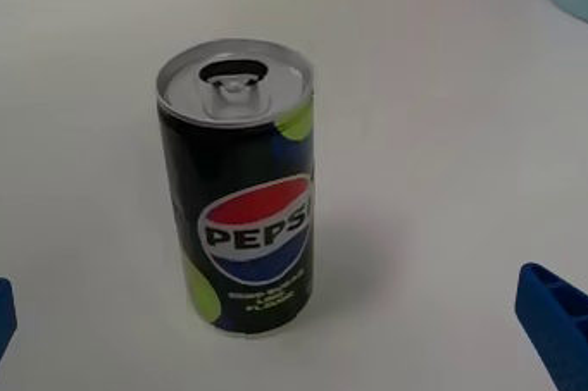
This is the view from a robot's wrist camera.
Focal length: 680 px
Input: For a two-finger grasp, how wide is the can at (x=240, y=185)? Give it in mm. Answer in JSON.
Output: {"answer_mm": 50}
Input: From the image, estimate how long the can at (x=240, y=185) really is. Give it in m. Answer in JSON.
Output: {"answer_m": 0.111}
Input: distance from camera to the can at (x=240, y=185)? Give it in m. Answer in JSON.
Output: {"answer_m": 0.217}
